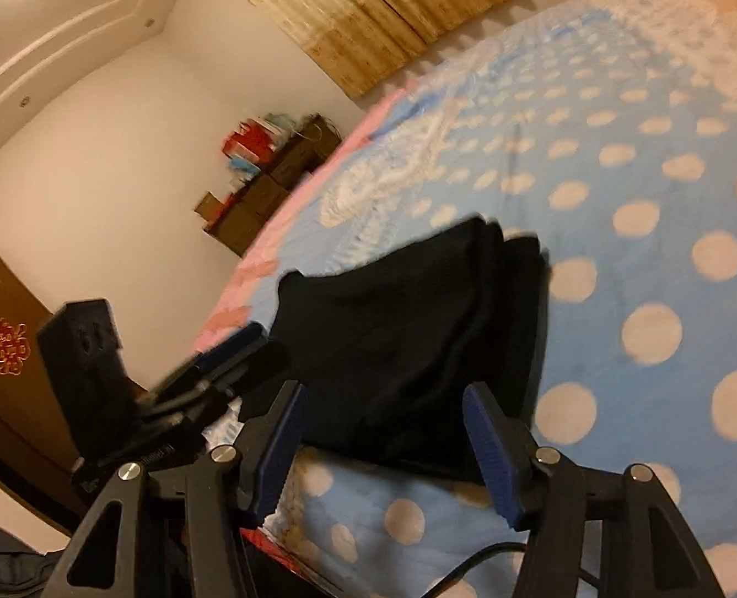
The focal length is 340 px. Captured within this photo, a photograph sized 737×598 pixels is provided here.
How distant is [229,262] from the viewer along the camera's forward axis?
2392mm

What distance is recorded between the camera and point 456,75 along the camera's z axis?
2.454ft

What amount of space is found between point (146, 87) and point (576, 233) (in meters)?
3.281

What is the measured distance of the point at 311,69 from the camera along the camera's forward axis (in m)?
2.169

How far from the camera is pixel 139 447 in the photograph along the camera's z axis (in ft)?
0.418

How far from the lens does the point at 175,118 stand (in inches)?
85.89

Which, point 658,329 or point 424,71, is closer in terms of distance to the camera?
point 658,329

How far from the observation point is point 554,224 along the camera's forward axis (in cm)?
19.5

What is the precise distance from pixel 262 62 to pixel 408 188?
2706mm

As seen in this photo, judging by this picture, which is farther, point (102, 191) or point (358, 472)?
point (102, 191)

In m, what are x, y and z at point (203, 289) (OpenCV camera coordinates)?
(-1.196, -0.070, 2.252)

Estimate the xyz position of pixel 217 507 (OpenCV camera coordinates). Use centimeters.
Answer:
(-3.2, 4.3, 5.5)

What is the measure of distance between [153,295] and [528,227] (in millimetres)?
2422

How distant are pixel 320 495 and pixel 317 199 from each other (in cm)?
63.3

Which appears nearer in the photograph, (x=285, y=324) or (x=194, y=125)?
(x=285, y=324)

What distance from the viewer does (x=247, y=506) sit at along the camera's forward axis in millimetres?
61

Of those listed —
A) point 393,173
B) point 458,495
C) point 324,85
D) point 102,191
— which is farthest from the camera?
point 324,85

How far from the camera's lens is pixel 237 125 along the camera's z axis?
8.260 feet

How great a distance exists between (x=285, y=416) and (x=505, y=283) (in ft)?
0.445

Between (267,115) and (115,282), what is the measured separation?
180.9 cm

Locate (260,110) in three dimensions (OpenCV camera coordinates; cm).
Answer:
(-99.5, -170.5, 261.7)

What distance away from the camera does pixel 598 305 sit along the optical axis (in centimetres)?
14.3

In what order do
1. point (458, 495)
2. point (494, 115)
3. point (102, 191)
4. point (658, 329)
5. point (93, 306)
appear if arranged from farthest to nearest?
point (102, 191), point (494, 115), point (93, 306), point (458, 495), point (658, 329)
